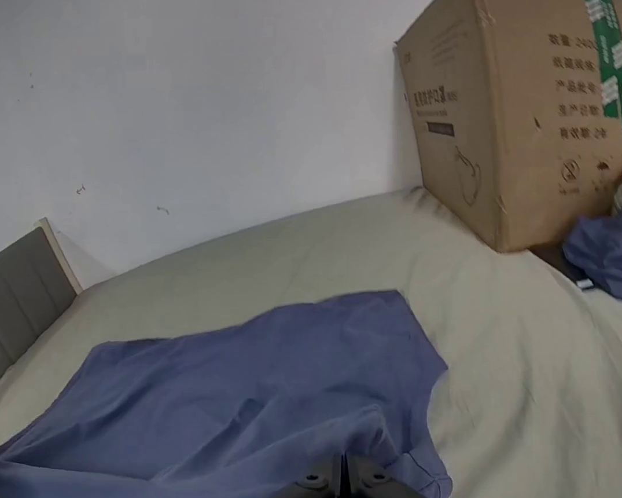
Query: how far between the point at 313,80 and the point at 474,251
Options: 57 inches | 30 inches
Result: 30 inches
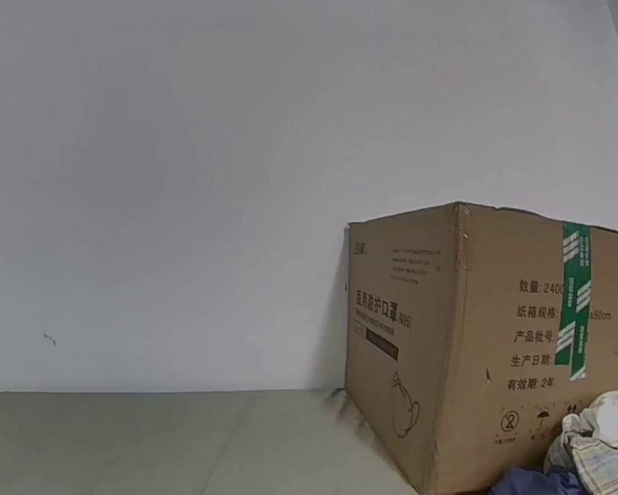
Query: how far between the point at 265,487 and the point at 149,233
Options: 149 inches | 68 inches | 31 inches | 328 inches
Result: 31 inches
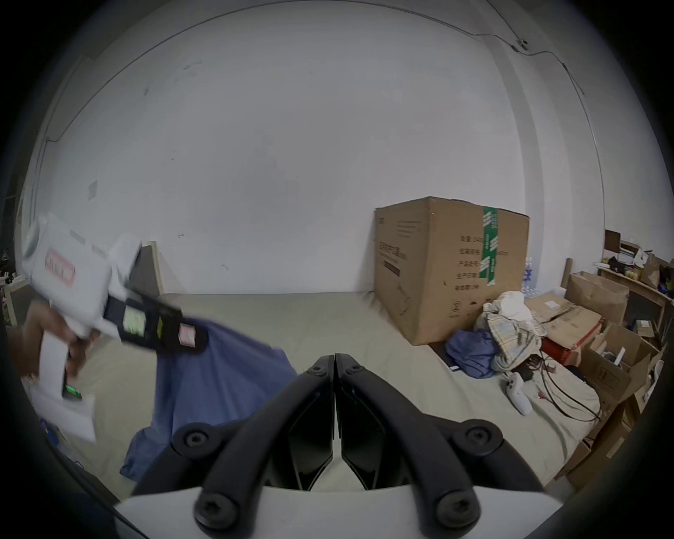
Query: how far between the point at 426,291 and the point at 414,230
Options: 18 inches | 8 inches
Result: 8 inches
